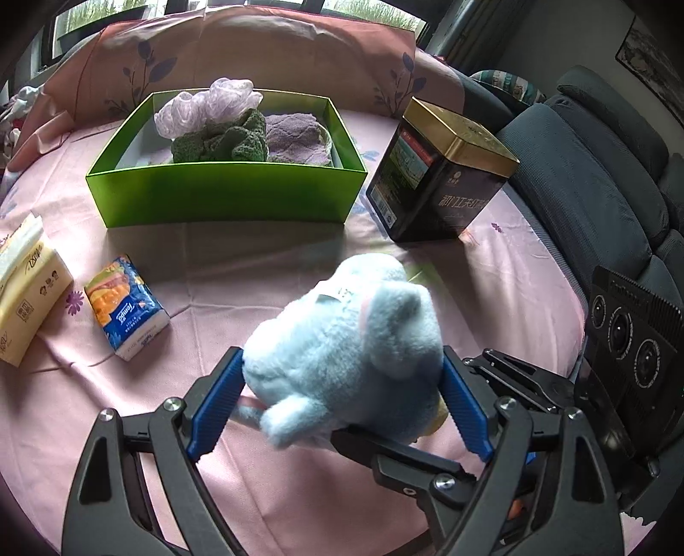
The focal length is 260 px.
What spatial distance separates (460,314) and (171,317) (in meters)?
0.28

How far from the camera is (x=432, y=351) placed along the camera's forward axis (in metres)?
0.10

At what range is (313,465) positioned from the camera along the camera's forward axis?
147 millimetres

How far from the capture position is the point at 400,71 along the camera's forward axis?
0.47m

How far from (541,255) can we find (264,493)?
0.65 m

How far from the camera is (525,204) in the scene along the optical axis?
65.7 centimetres

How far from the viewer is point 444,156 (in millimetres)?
207

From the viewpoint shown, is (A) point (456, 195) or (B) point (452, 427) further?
(A) point (456, 195)

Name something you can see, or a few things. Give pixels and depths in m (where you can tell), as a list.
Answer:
- cream tissue packs (26, 295)
- blue tissue pack (126, 314): 0.139 m

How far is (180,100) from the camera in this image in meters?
0.16

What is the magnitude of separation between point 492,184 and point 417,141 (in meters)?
0.10

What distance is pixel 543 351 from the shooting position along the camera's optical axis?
28.2 centimetres

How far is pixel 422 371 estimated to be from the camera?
99 millimetres

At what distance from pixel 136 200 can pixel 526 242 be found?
25.83 inches

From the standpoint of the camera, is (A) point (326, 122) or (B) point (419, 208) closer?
(B) point (419, 208)

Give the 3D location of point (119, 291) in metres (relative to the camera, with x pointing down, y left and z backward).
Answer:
(0.008, 0.169, -0.144)

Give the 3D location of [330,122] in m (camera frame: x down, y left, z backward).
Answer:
(-0.220, 0.018, -0.320)
